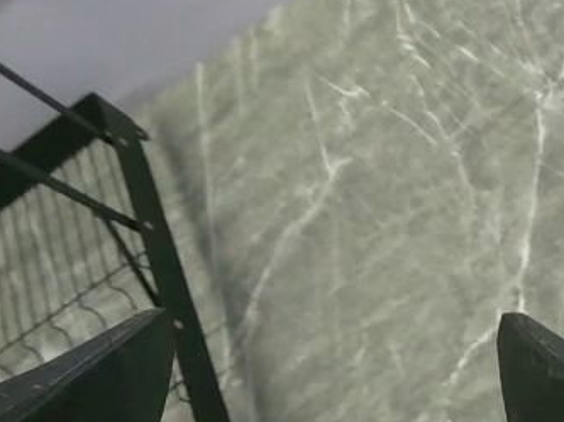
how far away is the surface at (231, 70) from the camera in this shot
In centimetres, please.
65.5 centimetres

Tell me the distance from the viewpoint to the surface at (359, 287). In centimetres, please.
50.5 centimetres

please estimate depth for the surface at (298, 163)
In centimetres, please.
57.6 centimetres

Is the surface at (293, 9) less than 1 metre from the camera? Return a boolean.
True

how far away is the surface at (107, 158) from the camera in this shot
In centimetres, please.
68.6 centimetres

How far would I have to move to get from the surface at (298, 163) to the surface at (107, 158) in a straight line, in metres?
0.217 metres

